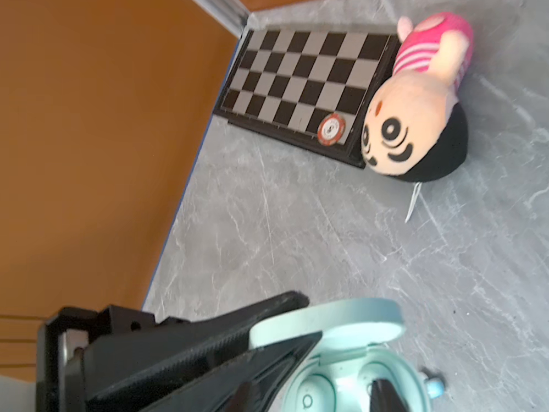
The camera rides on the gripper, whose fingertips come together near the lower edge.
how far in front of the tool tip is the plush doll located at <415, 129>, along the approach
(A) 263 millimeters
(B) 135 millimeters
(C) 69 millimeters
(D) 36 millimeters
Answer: A
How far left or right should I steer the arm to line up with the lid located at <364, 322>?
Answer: 18 millimeters to the right
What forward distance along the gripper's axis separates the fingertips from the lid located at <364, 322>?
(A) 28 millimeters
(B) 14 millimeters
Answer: A
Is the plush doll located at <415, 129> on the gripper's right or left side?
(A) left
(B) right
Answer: B
